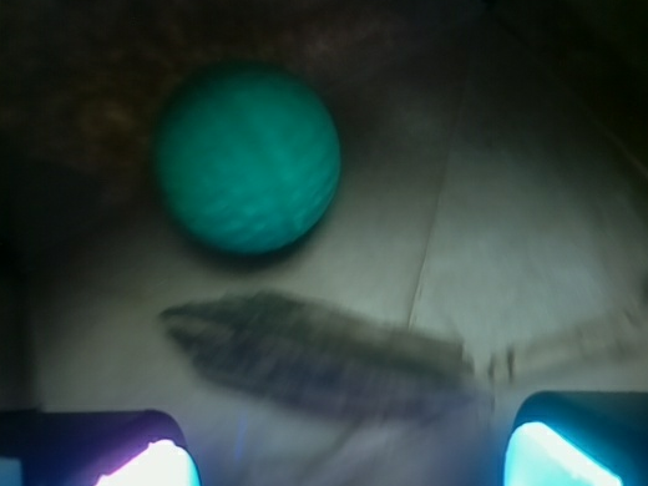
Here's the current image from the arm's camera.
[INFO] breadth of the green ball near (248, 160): 3.7 cm.
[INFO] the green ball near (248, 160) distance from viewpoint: 7.5 cm.
